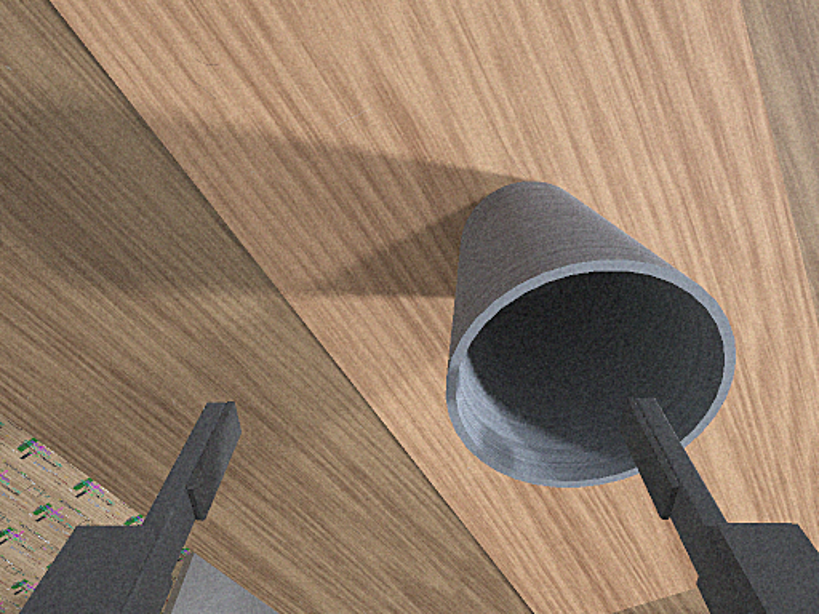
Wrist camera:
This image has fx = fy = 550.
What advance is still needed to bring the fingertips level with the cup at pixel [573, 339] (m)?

0.069 m.

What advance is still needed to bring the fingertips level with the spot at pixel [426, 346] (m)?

0.109 m.

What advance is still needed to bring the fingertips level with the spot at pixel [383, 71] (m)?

0.106 m.

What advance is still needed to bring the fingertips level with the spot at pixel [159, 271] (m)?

0.107 m.

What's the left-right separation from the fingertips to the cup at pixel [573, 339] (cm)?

6.0 cm to the right.

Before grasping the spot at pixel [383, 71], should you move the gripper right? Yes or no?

No.

